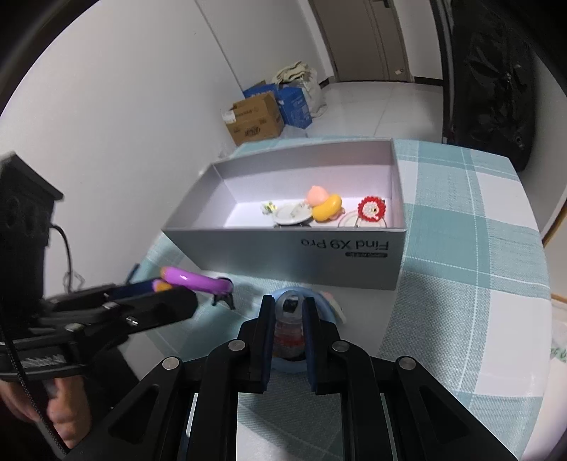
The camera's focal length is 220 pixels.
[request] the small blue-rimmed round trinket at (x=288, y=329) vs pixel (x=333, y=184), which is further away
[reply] pixel (x=333, y=184)
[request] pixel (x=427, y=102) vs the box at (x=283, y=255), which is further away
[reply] pixel (x=427, y=102)
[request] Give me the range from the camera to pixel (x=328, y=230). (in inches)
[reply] 4.2
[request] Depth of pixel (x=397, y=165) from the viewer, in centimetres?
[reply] 11.9
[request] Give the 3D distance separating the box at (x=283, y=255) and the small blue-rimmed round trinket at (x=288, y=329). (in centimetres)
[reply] 4.6
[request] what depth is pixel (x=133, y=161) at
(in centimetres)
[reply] 70.7
